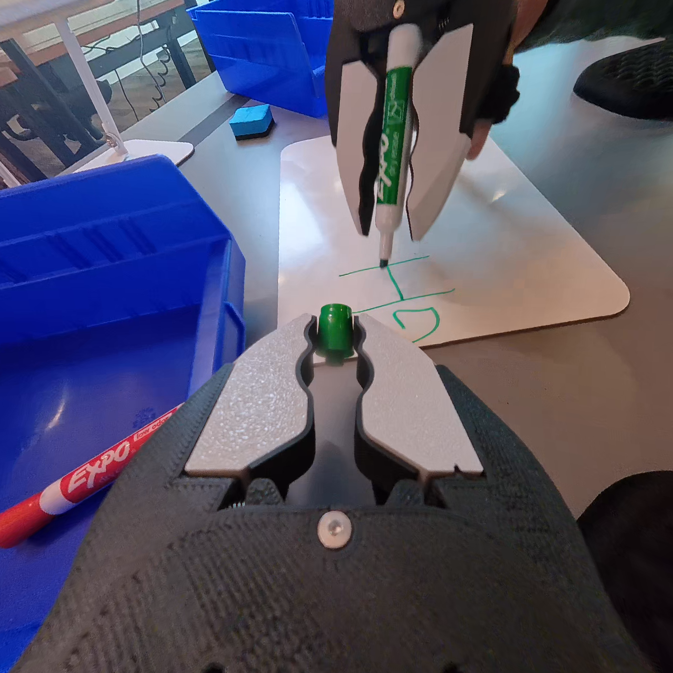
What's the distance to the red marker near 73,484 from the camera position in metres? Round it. 0.15 metres
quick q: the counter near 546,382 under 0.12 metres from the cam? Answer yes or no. no
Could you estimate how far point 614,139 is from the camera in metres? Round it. 0.27 metres
